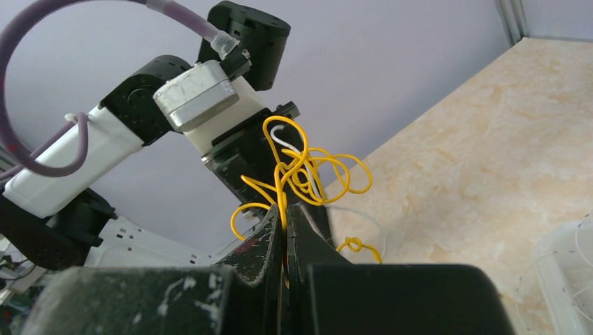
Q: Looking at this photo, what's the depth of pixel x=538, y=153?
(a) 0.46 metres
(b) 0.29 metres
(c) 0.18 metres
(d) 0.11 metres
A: a
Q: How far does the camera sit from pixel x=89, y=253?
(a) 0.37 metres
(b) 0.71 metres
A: a
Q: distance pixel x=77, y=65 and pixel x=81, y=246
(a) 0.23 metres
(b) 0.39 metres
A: b
